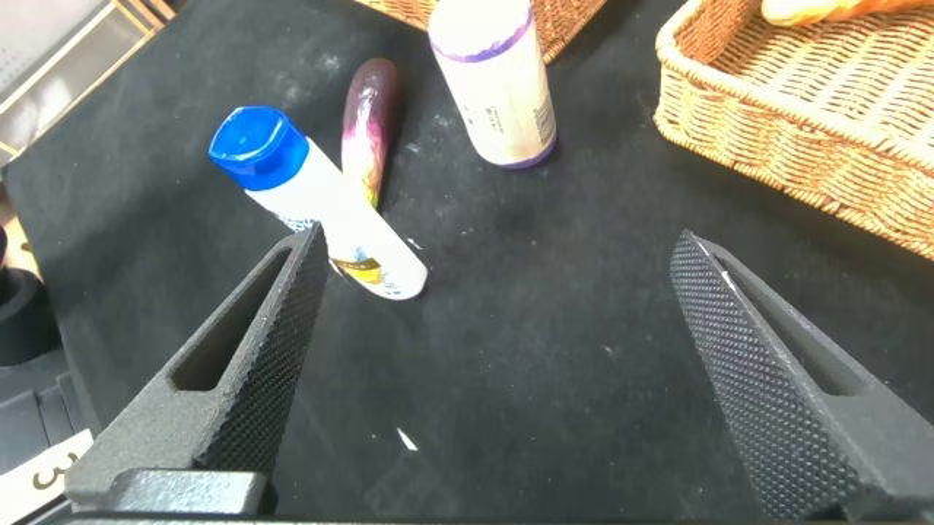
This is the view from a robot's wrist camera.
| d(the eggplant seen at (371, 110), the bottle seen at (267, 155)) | 8 inches |
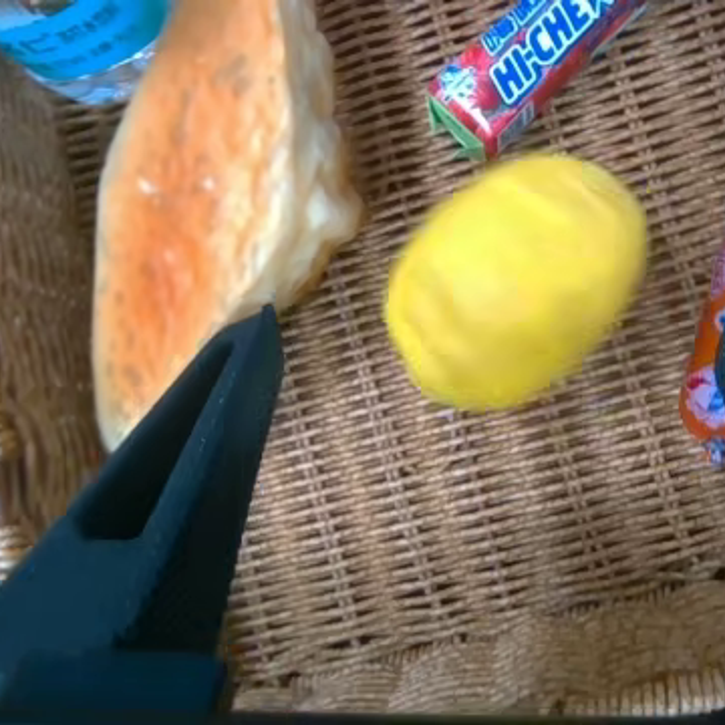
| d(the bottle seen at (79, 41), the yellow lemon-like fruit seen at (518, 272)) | 6 inches |
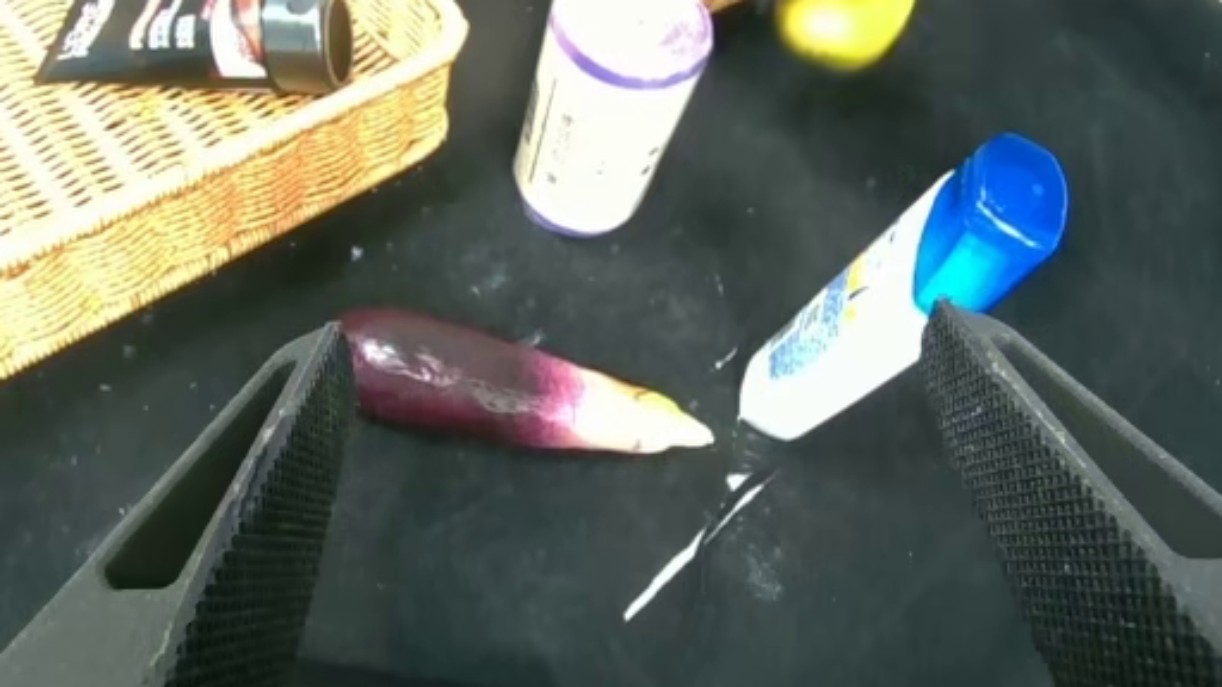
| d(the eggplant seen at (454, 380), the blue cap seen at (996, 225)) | 8 inches |
